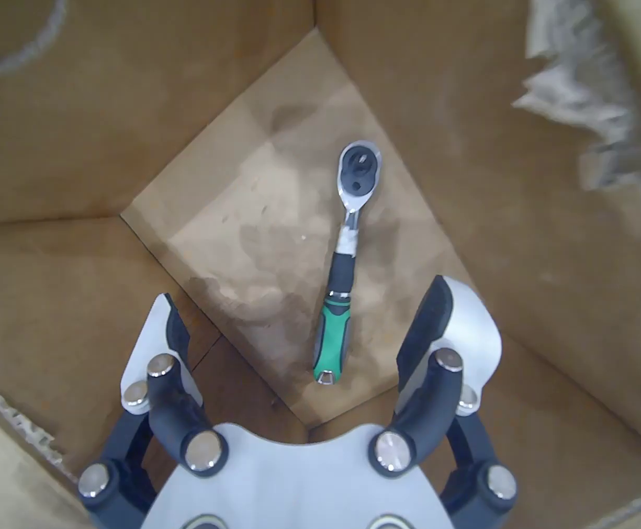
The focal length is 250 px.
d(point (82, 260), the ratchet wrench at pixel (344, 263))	18.1 centimeters
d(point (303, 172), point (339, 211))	4.2 centimeters
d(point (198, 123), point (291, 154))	7.0 centimeters
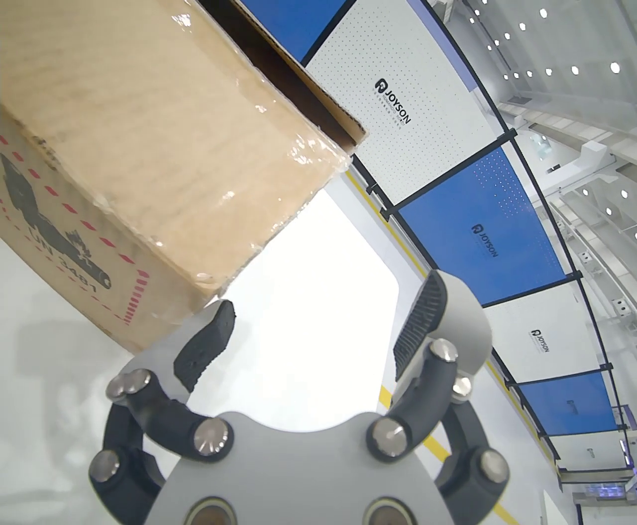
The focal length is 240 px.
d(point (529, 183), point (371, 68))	158.3 centimeters
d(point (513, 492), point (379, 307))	319.7 centimeters
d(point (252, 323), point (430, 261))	272.2 centimeters
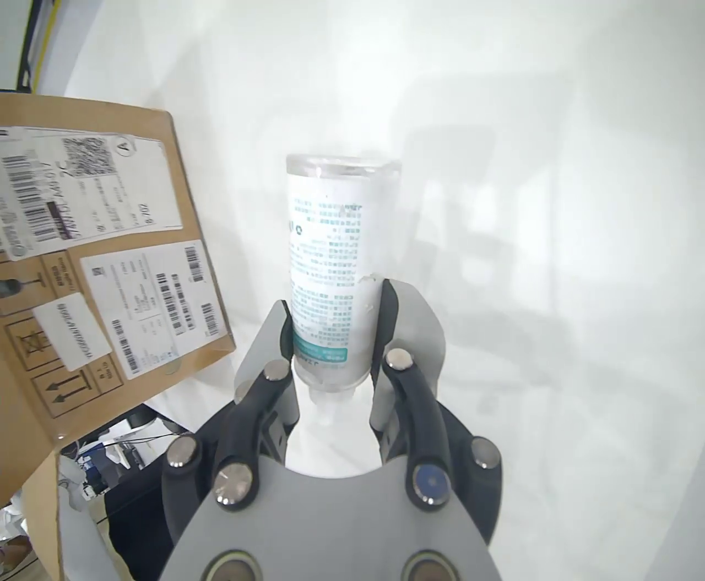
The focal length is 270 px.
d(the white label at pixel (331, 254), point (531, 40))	12.6 centimeters
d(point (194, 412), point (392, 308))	48.0 centimeters
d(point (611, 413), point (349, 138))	20.3 centimeters
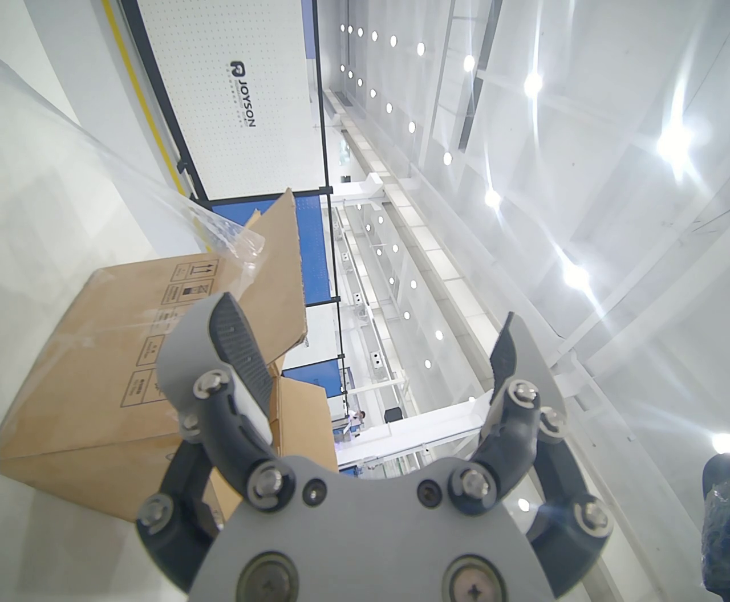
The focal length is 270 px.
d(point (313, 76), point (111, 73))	114.8 centimeters
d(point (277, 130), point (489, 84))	771.6 centimeters
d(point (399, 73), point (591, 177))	810.5 centimeters
